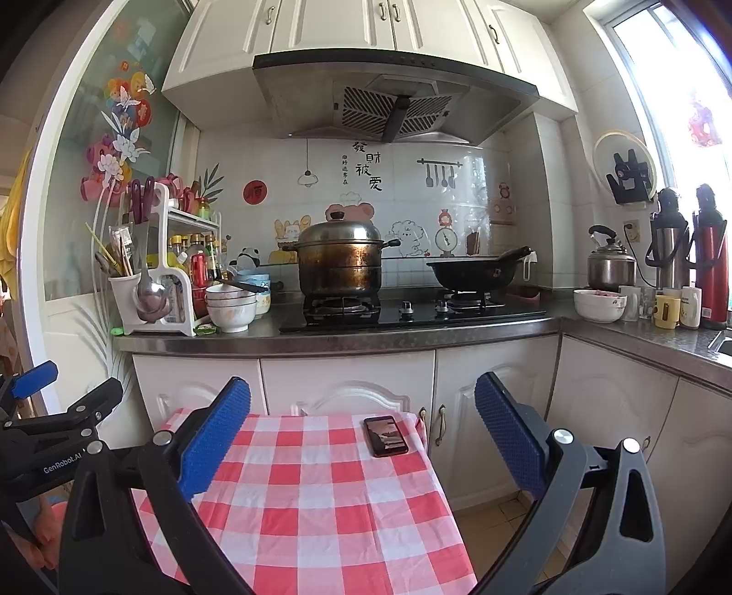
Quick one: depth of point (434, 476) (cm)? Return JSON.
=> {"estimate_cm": 40.1}
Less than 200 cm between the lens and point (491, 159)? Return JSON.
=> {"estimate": true}
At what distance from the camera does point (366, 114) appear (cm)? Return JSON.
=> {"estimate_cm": 87.0}
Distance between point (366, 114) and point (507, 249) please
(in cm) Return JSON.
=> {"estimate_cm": 85.9}
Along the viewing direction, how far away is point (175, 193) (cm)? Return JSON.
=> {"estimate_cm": 59.0}
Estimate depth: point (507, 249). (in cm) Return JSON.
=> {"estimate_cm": 117.8}
